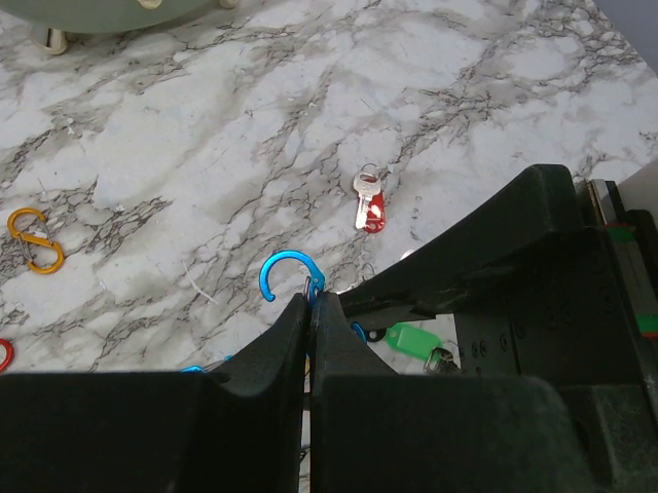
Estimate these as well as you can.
Q: Would the blue clip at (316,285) need a longer hook than the green key at (405,338) to pull it in to the camera?
A: no
Q: If the camera's far clipping plane were pulled steadily inward, which of the blue clip or the green key at (405,338) would get clipped first?
A: the green key
